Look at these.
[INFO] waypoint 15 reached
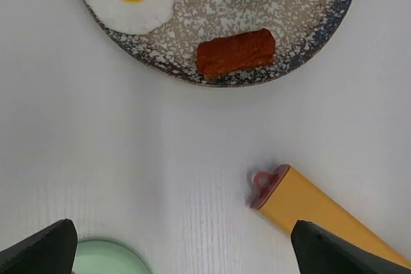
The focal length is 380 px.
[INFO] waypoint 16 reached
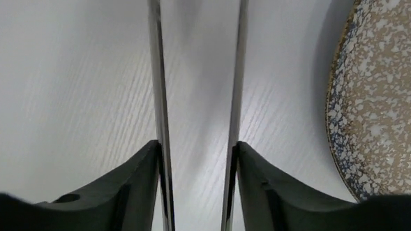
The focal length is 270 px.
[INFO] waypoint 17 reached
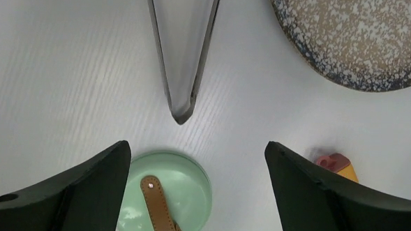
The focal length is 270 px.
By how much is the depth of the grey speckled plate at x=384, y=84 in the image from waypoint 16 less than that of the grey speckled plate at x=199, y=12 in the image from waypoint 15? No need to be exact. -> 15 cm
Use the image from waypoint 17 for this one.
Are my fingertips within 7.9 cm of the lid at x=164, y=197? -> no
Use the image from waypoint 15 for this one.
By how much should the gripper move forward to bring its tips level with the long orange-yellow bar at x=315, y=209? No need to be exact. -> 12 cm
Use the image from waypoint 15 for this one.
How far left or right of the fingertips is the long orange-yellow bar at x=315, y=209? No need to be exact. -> right 11 cm
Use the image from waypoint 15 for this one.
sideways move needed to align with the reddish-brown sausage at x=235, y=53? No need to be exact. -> right 4 cm
